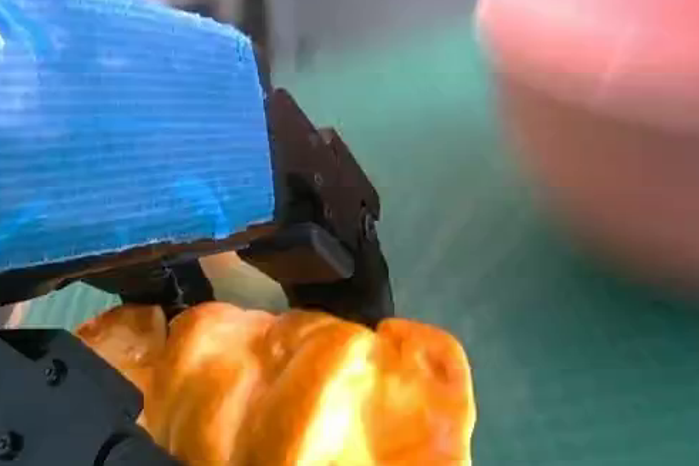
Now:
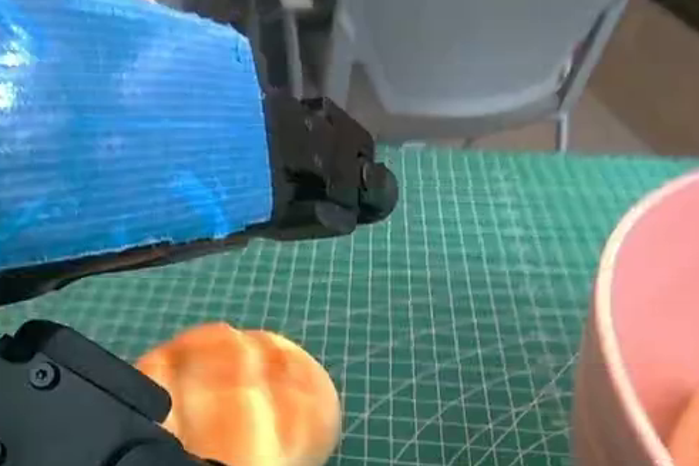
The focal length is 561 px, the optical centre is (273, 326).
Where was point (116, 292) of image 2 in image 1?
hidden
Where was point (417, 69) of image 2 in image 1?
[356, 28]
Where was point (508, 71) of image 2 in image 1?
[437, 10]
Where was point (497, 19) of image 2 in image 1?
out of view
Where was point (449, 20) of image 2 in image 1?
out of view
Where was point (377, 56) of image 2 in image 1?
[318, 26]
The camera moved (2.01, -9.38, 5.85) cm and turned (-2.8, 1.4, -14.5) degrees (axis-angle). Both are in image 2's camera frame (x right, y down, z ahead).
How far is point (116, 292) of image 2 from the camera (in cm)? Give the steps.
In image 1: hidden, so can't triangulate
Estimated depth ≈ 27.7 cm
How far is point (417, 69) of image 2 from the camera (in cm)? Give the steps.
In image 1: (356, 28)
Lens distortion: small
With the camera's turn undone = (356, 28) rotated by (2.8, -1.4, 14.5) degrees = (421, 23)
Shift in y = 23 - 69 = -46 px
Pixels from centre = 23 - 326 = -303 px
Depth = (focal length * move down - pixels from centre * move ahead) / shift = (561 * (-9.38) - (-303) * 5.85) / (-46) = (-5262.18 - (-1772.55)) / (-46) = -3489.63 / (-46) = 75.9 cm
